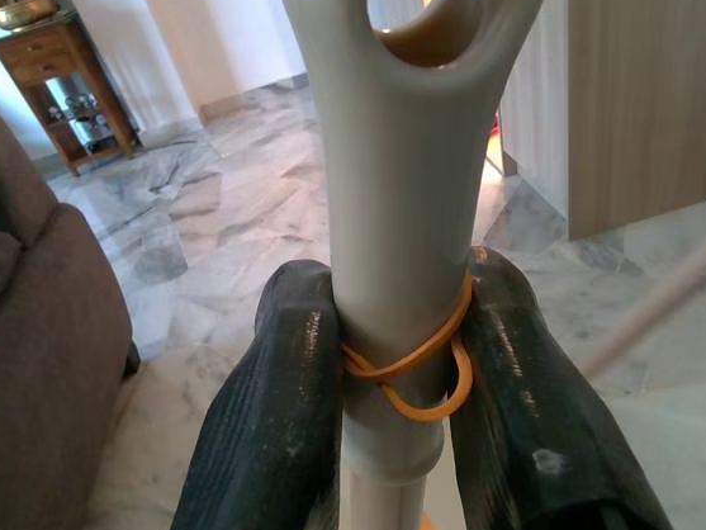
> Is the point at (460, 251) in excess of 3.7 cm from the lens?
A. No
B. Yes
B. Yes
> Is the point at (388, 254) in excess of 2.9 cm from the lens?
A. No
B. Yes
B. Yes
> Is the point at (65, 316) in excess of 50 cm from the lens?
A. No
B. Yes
B. Yes
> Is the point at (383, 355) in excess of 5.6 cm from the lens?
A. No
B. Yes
B. Yes
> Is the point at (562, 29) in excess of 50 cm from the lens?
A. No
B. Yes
B. Yes
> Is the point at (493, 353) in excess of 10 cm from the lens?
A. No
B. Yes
A. No
